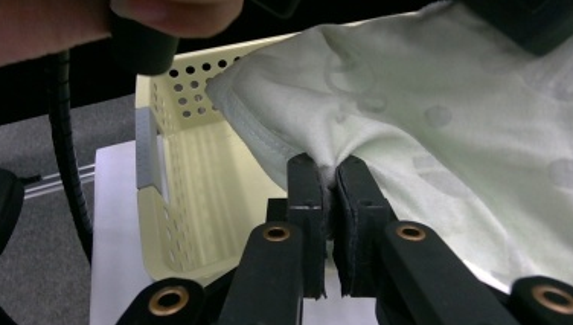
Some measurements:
In camera coordinates, point 34,304 has a depth of 0.907 m.
Measured from the camera, point 331,95 is 0.119 m away.
From the camera's viewpoint, the closer of point 194,6 and point 122,247 is point 194,6.
Of point 19,32 and point 2,156, the one farther from the camera is point 2,156.
The distance from the camera to point 247,205 is 0.287 m.
